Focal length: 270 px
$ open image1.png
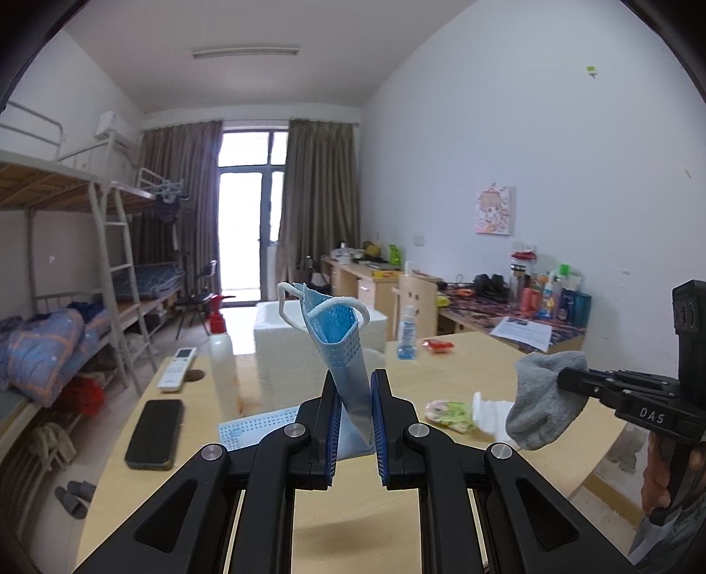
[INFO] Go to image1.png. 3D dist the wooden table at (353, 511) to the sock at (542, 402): 0.2 m.
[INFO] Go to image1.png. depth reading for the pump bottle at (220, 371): 0.3 m.
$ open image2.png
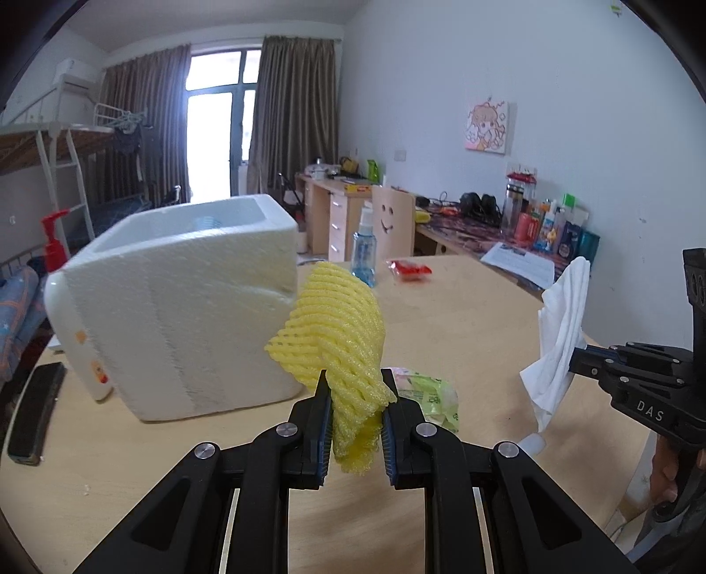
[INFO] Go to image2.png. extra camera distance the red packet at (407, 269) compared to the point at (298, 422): 0.4 m.
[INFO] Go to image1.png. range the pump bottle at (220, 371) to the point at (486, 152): 1.8 m.
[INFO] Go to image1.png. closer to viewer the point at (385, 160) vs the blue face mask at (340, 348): The blue face mask at (340, 348).
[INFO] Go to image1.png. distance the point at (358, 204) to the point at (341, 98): 1.7 m.
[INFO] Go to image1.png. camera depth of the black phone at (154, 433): 0.3 m.
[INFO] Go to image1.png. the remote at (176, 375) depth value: 0.4 m.
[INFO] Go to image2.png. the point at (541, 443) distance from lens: 0.2 m.
